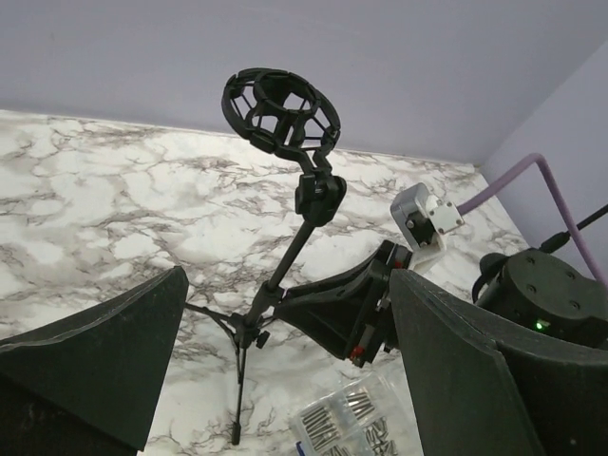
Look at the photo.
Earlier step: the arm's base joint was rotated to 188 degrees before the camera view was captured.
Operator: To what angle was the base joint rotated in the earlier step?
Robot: 188 degrees
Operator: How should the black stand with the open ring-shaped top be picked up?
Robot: Grip its central pole gently
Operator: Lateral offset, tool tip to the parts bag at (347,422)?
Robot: right: 5.7 cm
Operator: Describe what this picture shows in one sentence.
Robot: Black robot gripper parts are seen over a white marble-patterned surface with a black three-legged stand topped by a ring-shaped frame, a clear container of small metal pieces, and a purple cable attached to a white device.
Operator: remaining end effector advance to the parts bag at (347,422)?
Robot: 3.3 cm
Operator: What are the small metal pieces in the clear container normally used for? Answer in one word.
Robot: Fastening
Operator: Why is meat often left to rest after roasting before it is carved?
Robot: Resting helps the meat keep more of its juices when it is cut.
